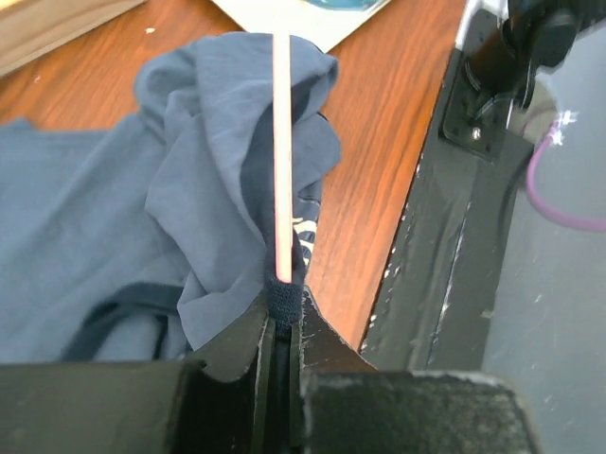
**Question:** is the surface at column 313, row 165 behind the surface at column 7, row 264 depth-wise
Answer yes or no.
**Answer:** yes

**Question:** Tell me the distance between the camera and the surface at column 189, row 316. (in cm) Just the number.
**Answer:** 24.3

**Question:** Where along the depth axis is the surface at column 365, row 14, counting from the camera? (in cm) Just the number.
**Answer:** 39.0

**Question:** Which is closer to where the photo was taken from, the surface at column 56, row 304 or the surface at column 570, row 358?
**Answer:** surface at column 56, row 304

**Question:** What depth would a depth sensor at the camera report for the surface at column 537, row 154? (in cm) Just the number.
**Answer:** 40.6

**Question:** What's the spatial distance between the surface at column 365, row 14 and the surface at column 570, row 358? (in cm) Just the number.
**Answer:** 40.3

**Question:** What distance is there between the surface at column 7, row 264 and the surface at column 56, row 304? (in cm) Just the number.
**Answer:** 4.1

